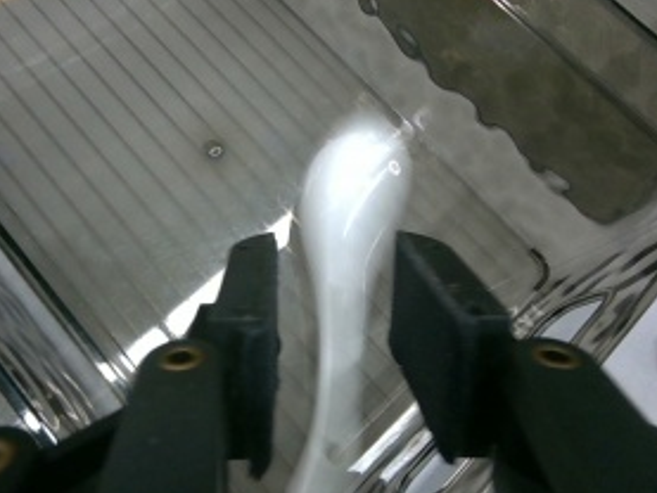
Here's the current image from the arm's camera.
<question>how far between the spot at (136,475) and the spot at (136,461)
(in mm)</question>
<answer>2 millimeters</answer>
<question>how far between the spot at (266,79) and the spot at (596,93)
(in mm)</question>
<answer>126 millimeters</answer>
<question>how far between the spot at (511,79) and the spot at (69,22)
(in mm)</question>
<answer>179 millimeters</answer>
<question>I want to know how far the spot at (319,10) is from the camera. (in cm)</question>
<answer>23 centimeters</answer>
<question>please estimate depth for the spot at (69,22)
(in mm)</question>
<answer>210 millimeters</answer>
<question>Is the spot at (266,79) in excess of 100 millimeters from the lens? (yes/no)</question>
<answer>Yes</answer>
